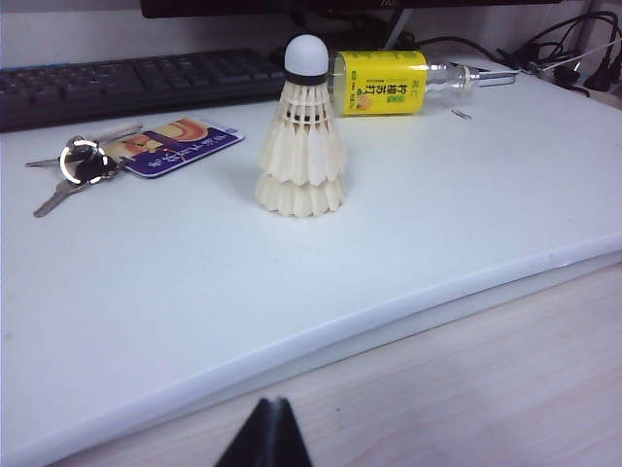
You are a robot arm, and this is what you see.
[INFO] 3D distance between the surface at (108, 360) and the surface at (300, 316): 9.3 centimeters
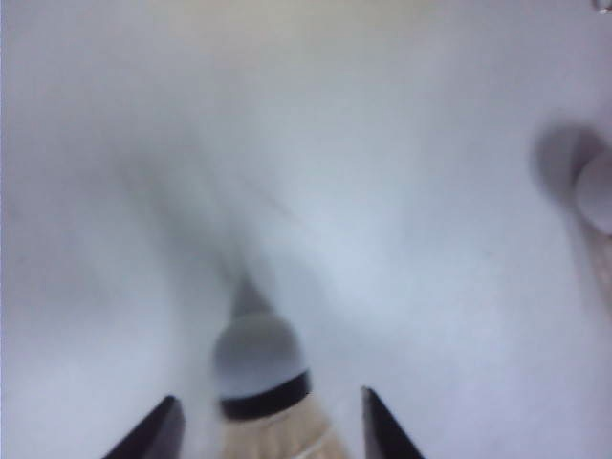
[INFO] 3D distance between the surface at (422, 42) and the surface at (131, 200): 9.4 centimeters
